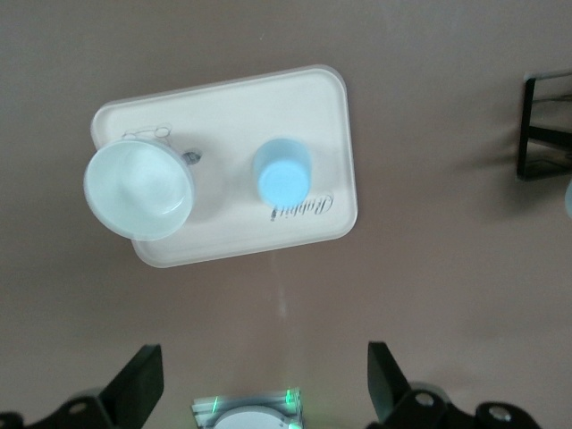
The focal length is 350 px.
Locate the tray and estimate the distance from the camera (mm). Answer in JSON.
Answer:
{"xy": [228, 206], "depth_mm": 462}

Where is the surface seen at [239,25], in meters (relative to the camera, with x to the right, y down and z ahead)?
(-0.054, -0.214, 0.381)

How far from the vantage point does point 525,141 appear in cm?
44.2

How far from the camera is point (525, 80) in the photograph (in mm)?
420

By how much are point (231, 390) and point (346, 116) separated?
0.483 meters

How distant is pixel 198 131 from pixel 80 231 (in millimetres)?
217

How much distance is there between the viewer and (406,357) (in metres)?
0.583

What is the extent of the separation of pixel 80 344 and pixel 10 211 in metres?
0.229

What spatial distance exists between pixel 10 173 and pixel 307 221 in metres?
0.382

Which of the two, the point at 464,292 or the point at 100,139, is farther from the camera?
the point at 464,292

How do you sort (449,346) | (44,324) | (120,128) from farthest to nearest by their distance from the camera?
(449,346)
(44,324)
(120,128)

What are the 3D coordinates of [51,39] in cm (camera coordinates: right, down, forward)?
(-26.1, -19.7, 37.8)

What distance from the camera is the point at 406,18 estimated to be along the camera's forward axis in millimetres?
387

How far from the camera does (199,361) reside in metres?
0.564

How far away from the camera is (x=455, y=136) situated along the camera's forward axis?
44.2 cm

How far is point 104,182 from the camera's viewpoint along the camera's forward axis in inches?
15.85

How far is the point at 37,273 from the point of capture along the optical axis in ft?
1.599

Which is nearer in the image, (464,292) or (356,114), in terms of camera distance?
(356,114)
